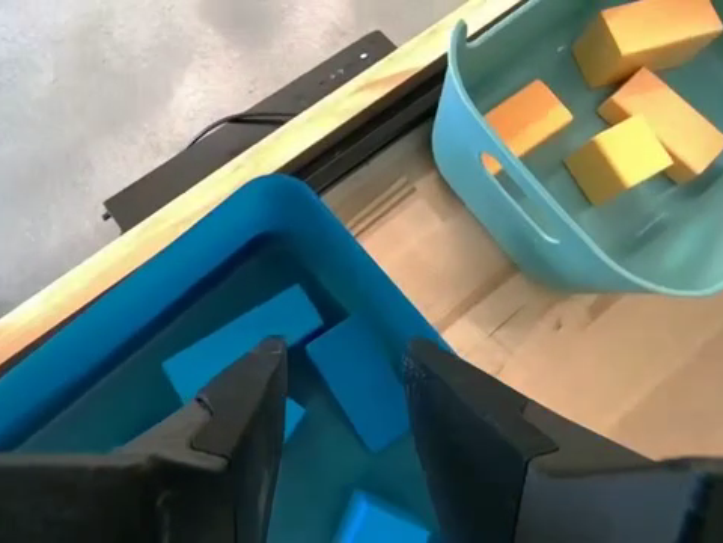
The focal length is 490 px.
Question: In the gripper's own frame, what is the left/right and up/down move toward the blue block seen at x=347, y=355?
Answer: right by 7 mm, then down by 55 mm

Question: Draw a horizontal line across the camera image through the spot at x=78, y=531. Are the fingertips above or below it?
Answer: above

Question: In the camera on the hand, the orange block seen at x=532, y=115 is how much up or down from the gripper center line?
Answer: up by 48 mm

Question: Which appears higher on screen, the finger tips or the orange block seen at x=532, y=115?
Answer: the orange block seen at x=532, y=115

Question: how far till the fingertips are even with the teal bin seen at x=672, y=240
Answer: 151 mm

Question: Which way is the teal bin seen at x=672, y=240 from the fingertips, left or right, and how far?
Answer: right by 182 mm

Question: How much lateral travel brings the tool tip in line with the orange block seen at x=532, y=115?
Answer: right by 107 mm

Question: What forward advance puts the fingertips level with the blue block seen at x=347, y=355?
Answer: 102 mm

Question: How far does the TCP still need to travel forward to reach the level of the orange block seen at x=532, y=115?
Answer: 173 mm

